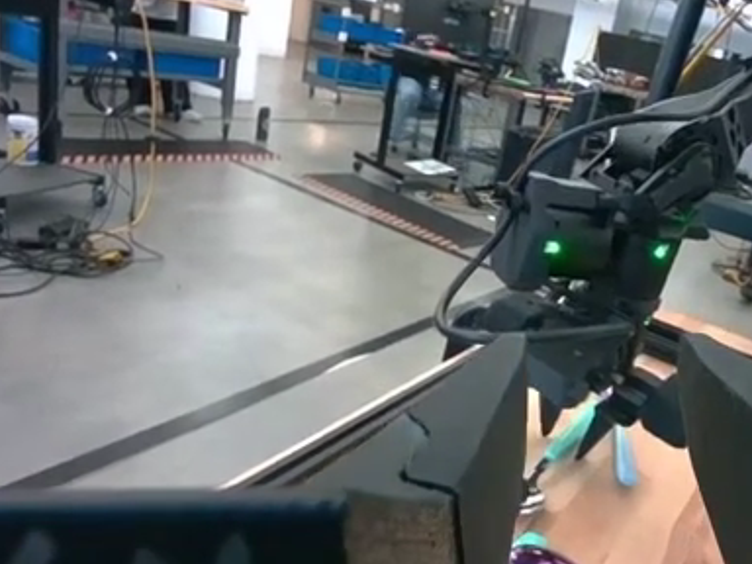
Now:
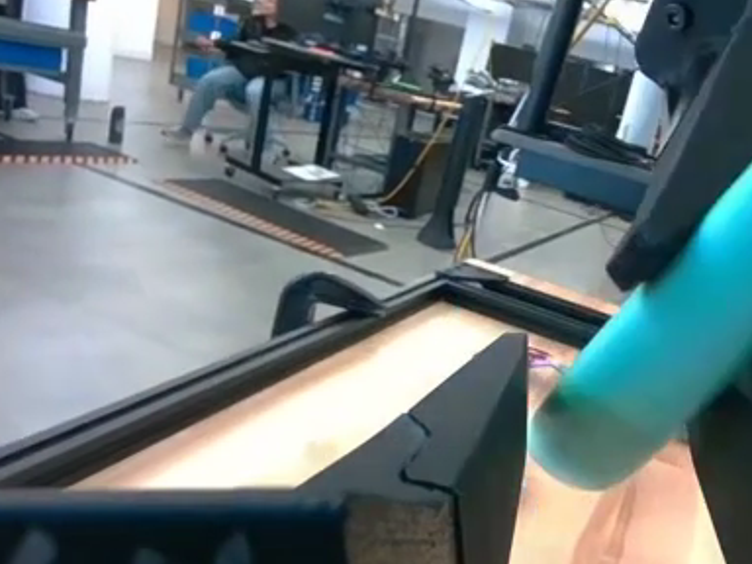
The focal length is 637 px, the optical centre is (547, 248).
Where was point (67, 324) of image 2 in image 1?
[235, 307]
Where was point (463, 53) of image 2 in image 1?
[570, 42]
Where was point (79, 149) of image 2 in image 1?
[234, 147]
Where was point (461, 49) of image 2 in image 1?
[568, 38]
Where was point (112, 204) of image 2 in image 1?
[262, 198]
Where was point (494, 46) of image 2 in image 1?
[601, 34]
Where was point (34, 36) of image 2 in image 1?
[200, 49]
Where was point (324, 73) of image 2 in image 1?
[442, 73]
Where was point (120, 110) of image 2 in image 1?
[266, 110]
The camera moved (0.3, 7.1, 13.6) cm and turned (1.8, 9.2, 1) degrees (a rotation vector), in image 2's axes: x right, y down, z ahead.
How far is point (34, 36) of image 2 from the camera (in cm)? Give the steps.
In image 1: (200, 49)
Lens distortion: too large to triangulate
Estimated depth ≈ 352.1 cm
